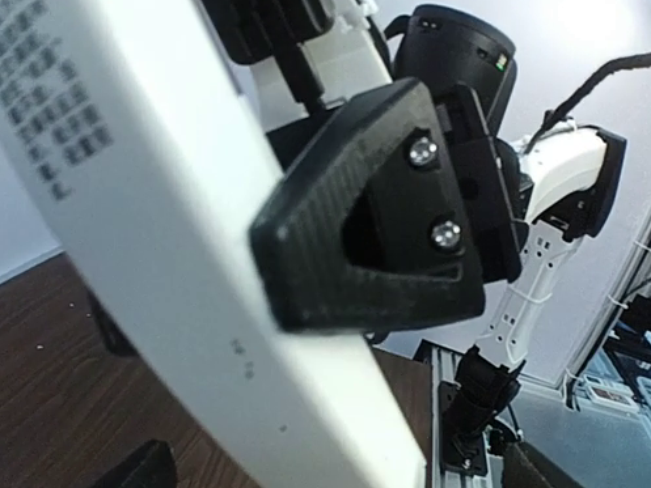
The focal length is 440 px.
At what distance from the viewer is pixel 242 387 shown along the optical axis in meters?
0.062

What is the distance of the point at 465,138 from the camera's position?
0.400ft

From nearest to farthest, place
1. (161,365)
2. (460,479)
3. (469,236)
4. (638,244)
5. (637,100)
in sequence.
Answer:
1. (161,365)
2. (469,236)
3. (460,479)
4. (637,100)
5. (638,244)

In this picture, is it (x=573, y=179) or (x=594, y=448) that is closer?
(x=573, y=179)

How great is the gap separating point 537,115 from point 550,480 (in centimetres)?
70.9

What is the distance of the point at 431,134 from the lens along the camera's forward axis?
101 millimetres

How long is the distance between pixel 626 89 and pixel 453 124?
705 millimetres

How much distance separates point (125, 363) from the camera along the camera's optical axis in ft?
1.751

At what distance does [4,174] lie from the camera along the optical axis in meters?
0.561

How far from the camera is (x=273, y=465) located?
72 mm

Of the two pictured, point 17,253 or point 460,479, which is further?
point 17,253

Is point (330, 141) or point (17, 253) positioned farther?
point (17, 253)

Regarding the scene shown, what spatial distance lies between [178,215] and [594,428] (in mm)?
876

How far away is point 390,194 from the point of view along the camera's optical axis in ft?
0.331

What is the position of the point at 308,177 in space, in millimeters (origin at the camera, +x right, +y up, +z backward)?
(-3, 10, -65)

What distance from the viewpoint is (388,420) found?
0.081 m

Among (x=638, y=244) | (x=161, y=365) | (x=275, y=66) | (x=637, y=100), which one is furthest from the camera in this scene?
(x=638, y=244)

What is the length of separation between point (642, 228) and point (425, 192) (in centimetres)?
76.6

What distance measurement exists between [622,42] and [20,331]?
103.4cm

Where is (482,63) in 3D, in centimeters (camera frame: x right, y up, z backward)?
(7.0, 8.1, -17.7)

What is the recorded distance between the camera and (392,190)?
10.1 centimetres

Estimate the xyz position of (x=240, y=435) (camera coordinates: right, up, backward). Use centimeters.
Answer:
(-1.4, -3.2, -6.9)

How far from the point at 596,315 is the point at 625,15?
1.794ft
